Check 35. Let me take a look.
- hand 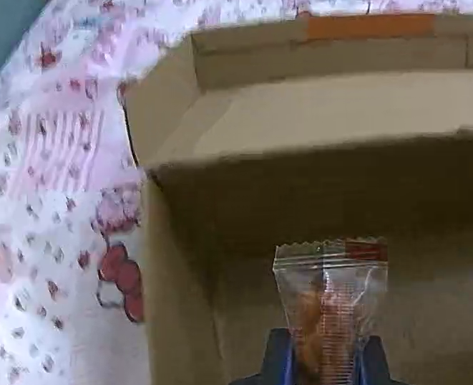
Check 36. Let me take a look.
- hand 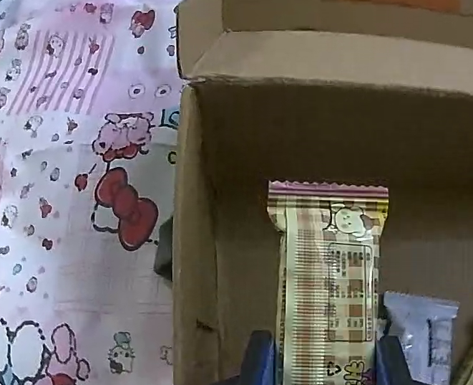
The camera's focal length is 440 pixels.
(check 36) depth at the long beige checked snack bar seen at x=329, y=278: 4.7 in
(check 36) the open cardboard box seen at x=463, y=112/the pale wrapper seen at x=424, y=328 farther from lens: The pale wrapper
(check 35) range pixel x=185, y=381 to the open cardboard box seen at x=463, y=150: 5.7 in
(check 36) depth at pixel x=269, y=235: 9.5 in
